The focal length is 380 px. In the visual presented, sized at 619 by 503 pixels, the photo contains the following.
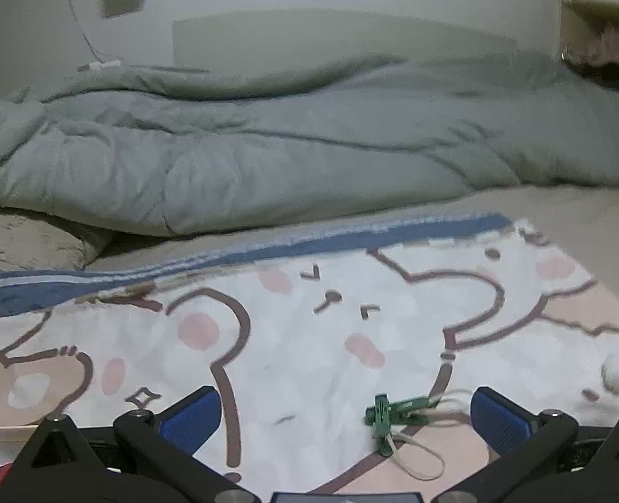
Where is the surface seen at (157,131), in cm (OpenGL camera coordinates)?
(-28.6, 23.1, -65.0)

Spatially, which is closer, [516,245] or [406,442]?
[406,442]

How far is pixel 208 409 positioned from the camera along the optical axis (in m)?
0.12

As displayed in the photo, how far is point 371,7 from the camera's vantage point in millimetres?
1003

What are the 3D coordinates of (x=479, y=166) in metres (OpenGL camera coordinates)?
(0.339, 0.181, -0.704)

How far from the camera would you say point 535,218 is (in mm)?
622

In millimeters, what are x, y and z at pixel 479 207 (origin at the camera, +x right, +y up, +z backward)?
(313, 89, -657)

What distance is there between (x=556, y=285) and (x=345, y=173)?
15.00 inches

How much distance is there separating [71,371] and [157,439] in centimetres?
35.4

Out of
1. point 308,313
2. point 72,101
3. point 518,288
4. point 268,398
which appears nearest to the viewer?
point 268,398

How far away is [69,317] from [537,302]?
58.2 centimetres

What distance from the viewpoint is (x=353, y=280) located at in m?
0.43

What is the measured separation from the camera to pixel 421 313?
1.303 feet

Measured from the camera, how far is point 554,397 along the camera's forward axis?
0.918 feet

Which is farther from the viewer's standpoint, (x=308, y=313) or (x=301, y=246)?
(x=301, y=246)

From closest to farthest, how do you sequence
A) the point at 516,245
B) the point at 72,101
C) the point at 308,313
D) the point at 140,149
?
the point at 308,313
the point at 516,245
the point at 140,149
the point at 72,101

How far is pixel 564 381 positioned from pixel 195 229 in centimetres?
56.0

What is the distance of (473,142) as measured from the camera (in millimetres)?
698

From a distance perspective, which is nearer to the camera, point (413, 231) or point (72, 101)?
point (413, 231)

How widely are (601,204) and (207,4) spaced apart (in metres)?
1.16

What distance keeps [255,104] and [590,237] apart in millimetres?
713

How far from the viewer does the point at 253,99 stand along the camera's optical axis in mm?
833

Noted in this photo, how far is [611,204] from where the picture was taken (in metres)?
0.70
